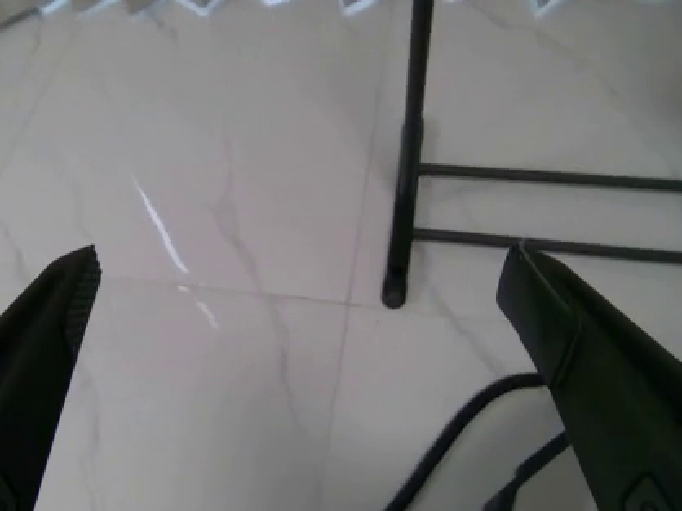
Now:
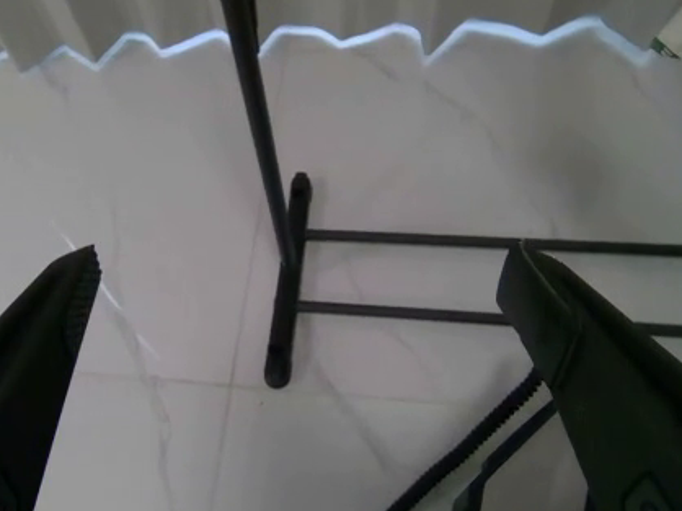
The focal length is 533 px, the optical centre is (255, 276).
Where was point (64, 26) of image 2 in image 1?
out of view
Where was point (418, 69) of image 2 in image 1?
[531, 19]
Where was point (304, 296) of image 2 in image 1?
[419, 224]
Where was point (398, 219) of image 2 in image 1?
[512, 158]
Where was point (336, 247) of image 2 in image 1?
[449, 182]
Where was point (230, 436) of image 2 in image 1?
[348, 350]
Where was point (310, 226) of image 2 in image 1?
[425, 161]
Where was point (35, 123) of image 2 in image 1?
[146, 63]
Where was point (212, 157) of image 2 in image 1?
[323, 97]
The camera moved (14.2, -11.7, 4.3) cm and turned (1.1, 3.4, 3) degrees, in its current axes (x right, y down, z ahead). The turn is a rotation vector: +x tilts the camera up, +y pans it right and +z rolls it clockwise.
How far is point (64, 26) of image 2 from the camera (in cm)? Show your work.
Match in image 1: out of view, so can't triangulate
Depth ≈ 120.6 cm
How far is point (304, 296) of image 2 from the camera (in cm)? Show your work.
Match in image 1: (419, 224)
Lens distortion: small
With the camera's turn undone = (419, 224) rotated by (-1.1, -3.4, -3) degrees = (382, 228)
Disparity in x = 382 - 304 = 78 px
Pixels from centre = 382 - 255 = 127 px
Depth = (focal length · move right - pixels from centre · move ahead) / disparity = (533 · 14.2 - 127 · 4.3) / 78 = (7568.6 - 546.1) / 78 = 7022.5 / 78 = 90.0 cm
